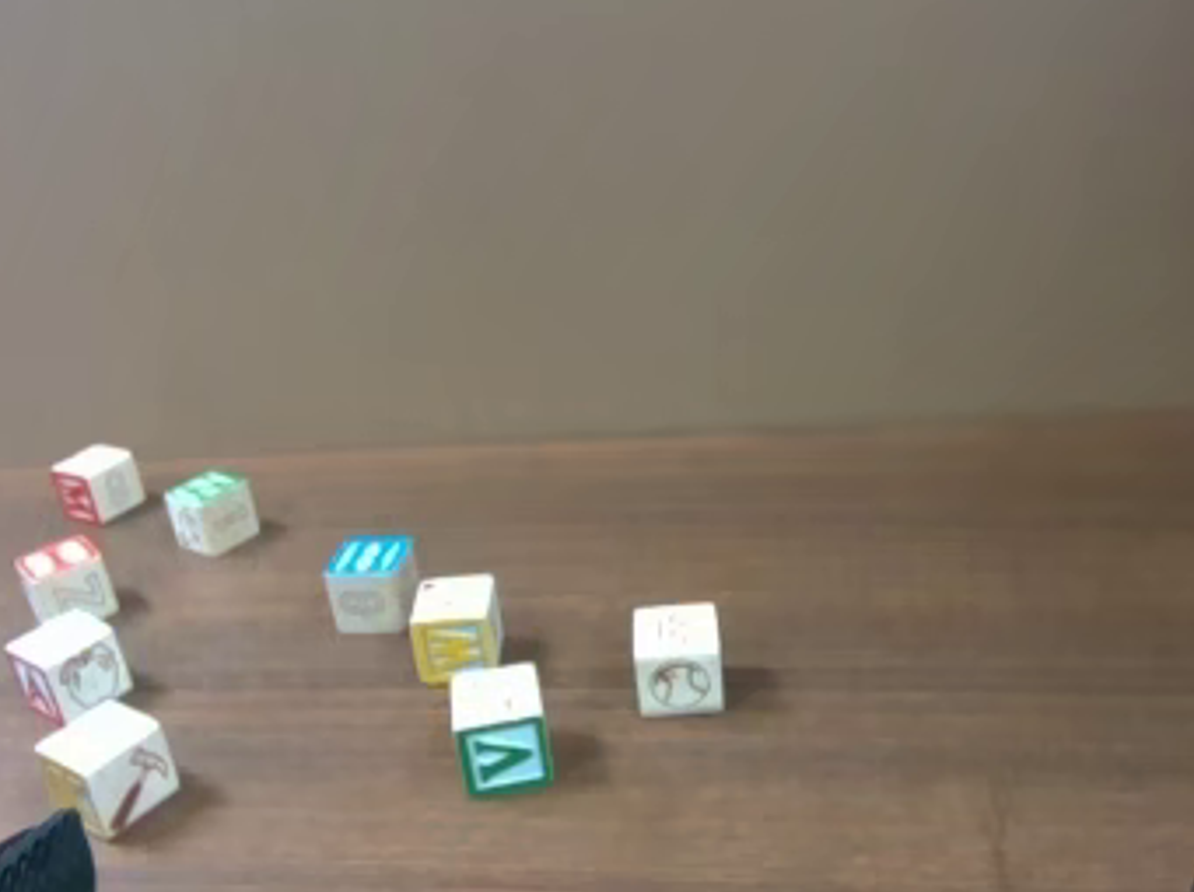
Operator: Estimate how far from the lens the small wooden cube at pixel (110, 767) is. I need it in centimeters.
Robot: 36.8 cm.
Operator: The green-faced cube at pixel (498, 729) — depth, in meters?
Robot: 0.369 m.
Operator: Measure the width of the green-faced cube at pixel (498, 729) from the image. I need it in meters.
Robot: 0.028 m.
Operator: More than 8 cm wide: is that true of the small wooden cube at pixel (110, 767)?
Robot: No.
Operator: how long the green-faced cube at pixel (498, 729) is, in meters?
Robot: 0.040 m.
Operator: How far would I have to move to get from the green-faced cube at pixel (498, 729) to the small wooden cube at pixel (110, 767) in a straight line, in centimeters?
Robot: 12.7 cm.
